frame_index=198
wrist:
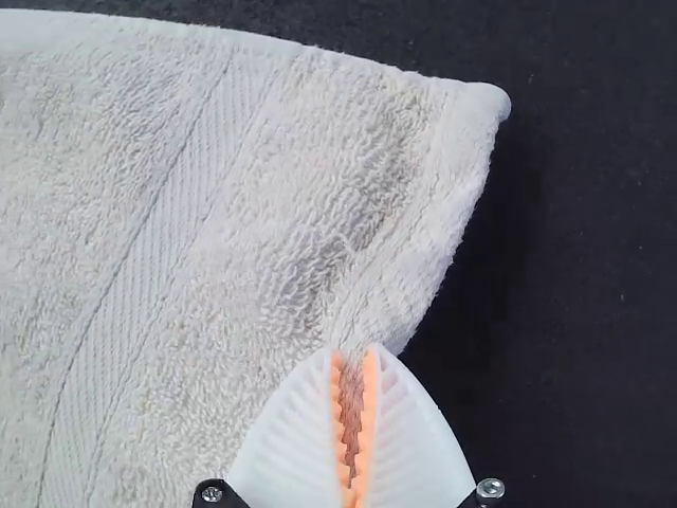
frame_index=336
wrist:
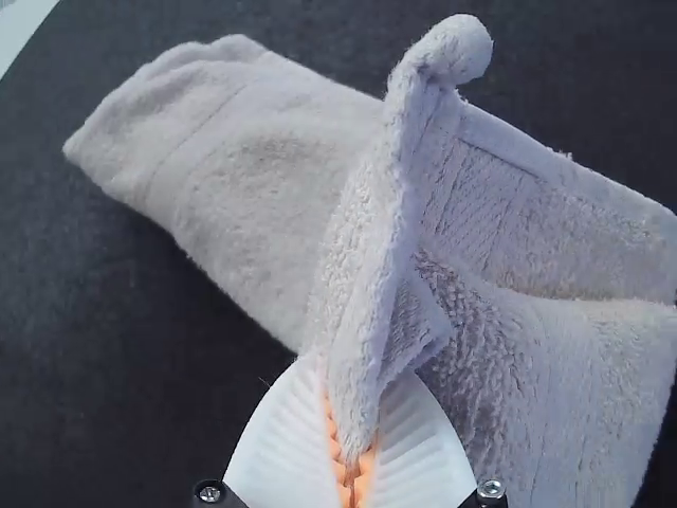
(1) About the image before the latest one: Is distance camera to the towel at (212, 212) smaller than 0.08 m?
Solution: no
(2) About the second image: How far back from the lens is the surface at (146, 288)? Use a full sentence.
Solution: The distance from the camera to the surface at (146, 288) is 0.274 m.
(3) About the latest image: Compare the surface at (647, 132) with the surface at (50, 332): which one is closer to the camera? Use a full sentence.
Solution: From the camera's viewpoint, the closer of the surface at (647, 132) and the surface at (50, 332) is the surface at (647, 132).
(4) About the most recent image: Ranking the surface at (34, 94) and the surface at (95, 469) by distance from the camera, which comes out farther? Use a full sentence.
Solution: As for the surface at (34, 94) and the surface at (95, 469), the farther away is the surface at (34, 94).
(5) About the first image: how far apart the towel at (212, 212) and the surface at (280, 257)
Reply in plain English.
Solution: Straight-line distance, the towel at (212, 212) to the surface at (280, 257): 0.026 m.
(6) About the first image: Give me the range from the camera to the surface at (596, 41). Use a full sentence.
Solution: The estimated depth of the surface at (596, 41) from the camera is 0.165 m.
